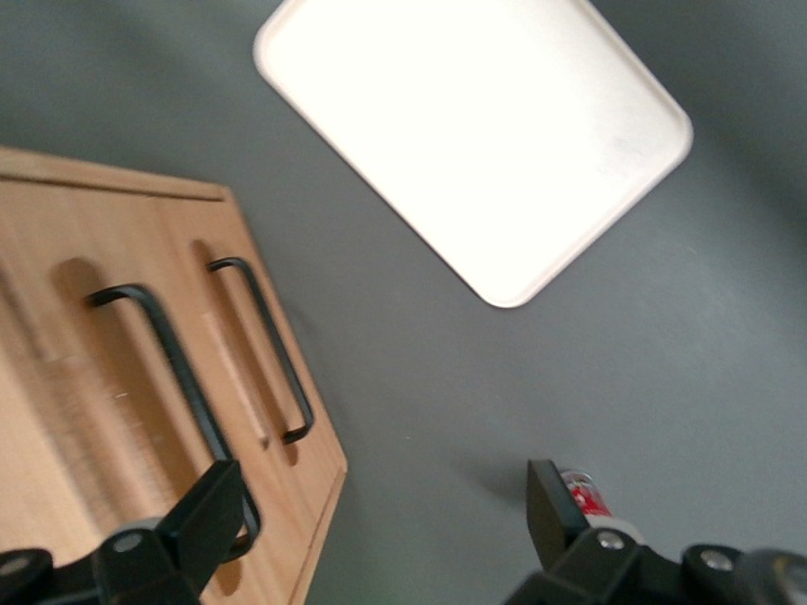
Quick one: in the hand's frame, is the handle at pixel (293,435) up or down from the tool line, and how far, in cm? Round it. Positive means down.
10
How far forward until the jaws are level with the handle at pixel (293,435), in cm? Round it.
26
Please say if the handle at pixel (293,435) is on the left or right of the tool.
left
